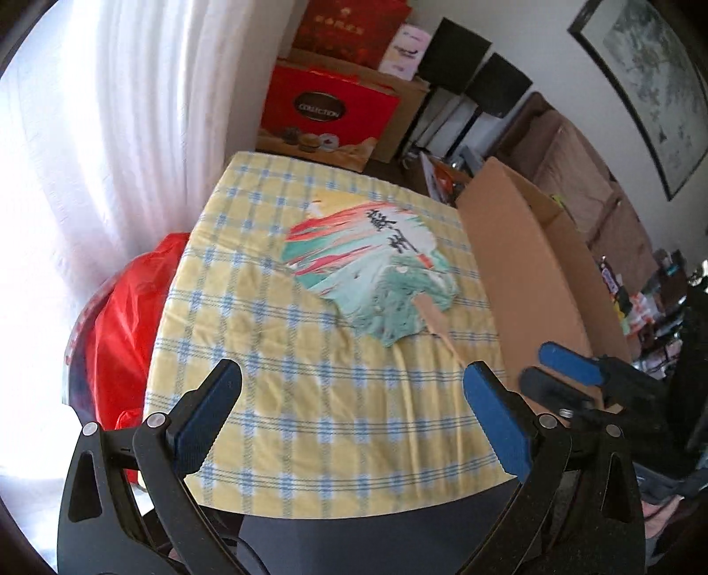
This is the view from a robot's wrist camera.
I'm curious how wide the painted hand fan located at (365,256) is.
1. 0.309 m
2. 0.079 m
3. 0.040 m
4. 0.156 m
4
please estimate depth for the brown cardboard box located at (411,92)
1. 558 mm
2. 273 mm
1
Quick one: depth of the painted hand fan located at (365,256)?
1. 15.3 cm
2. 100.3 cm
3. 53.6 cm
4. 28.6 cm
4
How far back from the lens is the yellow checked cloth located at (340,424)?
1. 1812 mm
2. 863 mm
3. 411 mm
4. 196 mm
4
